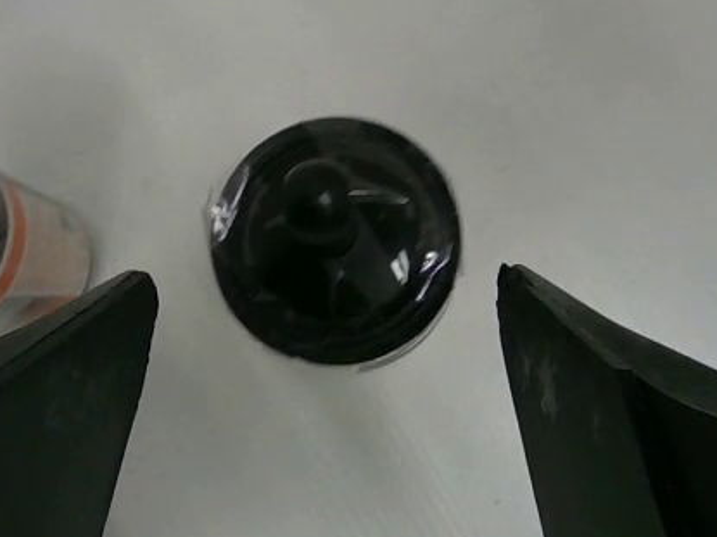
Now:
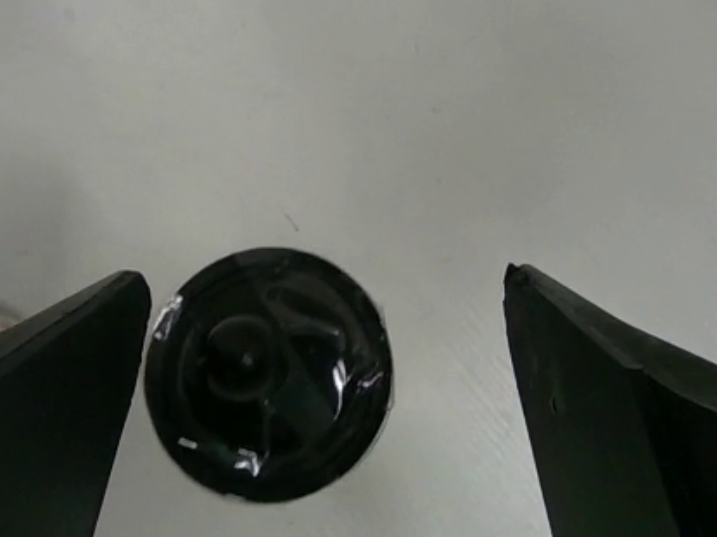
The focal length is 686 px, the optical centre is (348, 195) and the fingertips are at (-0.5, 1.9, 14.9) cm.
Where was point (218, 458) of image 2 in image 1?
[284, 320]
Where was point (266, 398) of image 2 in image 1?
[336, 258]
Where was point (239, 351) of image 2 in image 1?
[316, 190]
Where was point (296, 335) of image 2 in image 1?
[364, 203]
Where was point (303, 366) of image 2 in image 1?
[372, 233]
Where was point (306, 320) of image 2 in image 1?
[375, 188]
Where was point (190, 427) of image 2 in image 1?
[258, 290]
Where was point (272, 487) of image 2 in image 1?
[336, 350]
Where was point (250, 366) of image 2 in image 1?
[328, 209]
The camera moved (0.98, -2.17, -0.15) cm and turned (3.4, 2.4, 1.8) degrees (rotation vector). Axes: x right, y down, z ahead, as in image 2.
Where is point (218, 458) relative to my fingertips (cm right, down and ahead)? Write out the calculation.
In image 1: (284, 320)
Lens distortion: small
Without the rotation = (284, 320) rotated by (-3.4, -2.4, -1.8) degrees = (259, 366)
Disparity in y = 366 - 458 = -92 px
Pixels from centre = 366 - 195 = 171 px
Depth = (focal length · move down - pixels from centre · move ahead) / disparity = (686 · (-2.17) - 171 · (-0.15)) / (-92) = (-1488.62 - (-25.65)) / (-92) = -1462.97 / (-92) = 15.9 cm
Right of the camera = (x - centre x) · depth / focal length = (218 - 348) · 15.9 / 686 = -3.0 cm
Down from the camera = (y - centre y) · depth / focal length = (458 - 195) · 15.9 / 686 = 6.1 cm
From the fingertips = (right, down, depth) - fingertips = (-3.0, 6.1, 15.9) - (-0.5, 1.9, 14.9) = (-2.5, 4.2, 1.0) cm
Would closing now pinch that exact spot? no
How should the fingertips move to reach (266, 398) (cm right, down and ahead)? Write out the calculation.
In image 1: (336, 258)
Lens distortion: small
Without the rotation = (336, 258) rotated by (-3.4, -2.4, -1.8) degrees = (310, 300)
Disparity in y = 300 - 398 = -98 px
Pixels from centre = 300 - 195 = 105 px
Depth = (focal length · move down - pixels from centre · move ahead) / disparity = (686 · (-2.17) - 105 · (-0.15)) / (-98) = (-1488.62 - (-15.75)) / (-98) = -1472.87 / (-98) = 15.0 cm
Right of the camera = (x - centre x) · depth / focal length = (266 - 348) · 15.0 / 686 = -1.8 cm
Down from the camera = (y - centre y) · depth / focal length = (398 - 195) · 15.0 / 686 = 4.4 cm
From the fingertips = (right, down, depth) - fingertips = (-1.8, 4.4, 15.0) - (-0.5, 1.9, 14.9) = (-1.3, 2.5, 0.1) cm
Would closing now pinch that exact spot? maybe
